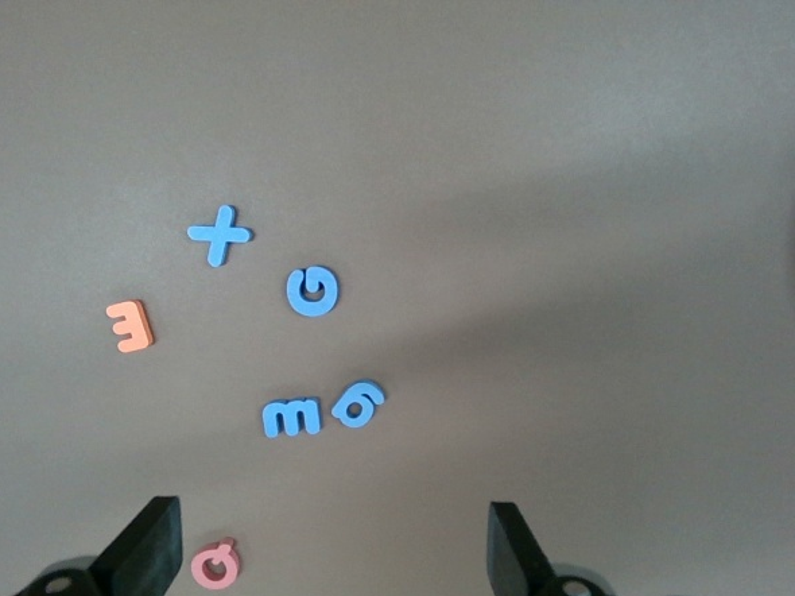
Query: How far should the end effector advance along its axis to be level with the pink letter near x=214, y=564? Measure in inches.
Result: Close to 8 in.
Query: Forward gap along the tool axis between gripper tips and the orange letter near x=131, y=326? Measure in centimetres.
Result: The orange letter near x=131, y=326 is 17 cm ahead.
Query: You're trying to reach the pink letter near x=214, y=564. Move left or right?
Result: Left, no doubt.
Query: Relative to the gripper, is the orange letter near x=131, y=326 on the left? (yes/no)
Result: Yes
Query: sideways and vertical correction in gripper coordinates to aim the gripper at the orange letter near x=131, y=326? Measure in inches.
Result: Move the gripper 6 in left and 2 in up.
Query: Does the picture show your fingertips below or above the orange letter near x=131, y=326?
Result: The fingertips appear below the orange letter near x=131, y=326 in the picture.
